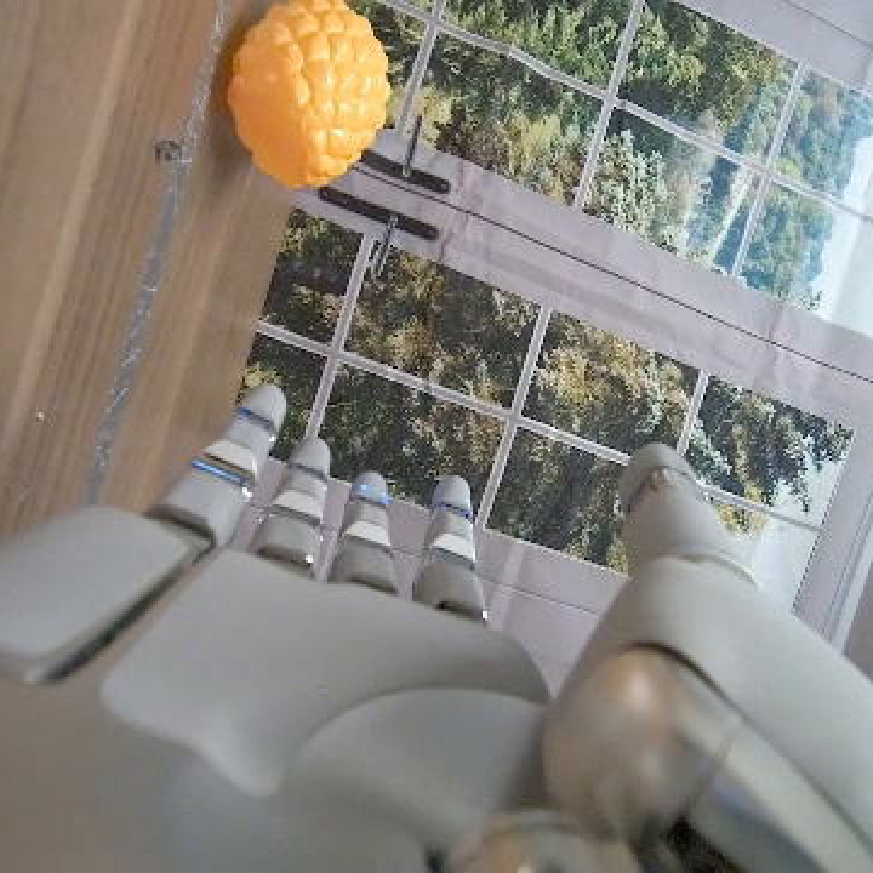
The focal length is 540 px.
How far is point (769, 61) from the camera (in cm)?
59.3
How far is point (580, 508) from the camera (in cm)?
59.8
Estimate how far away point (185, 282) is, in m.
0.336
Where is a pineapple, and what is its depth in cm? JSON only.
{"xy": [309, 90], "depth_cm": 29.1}
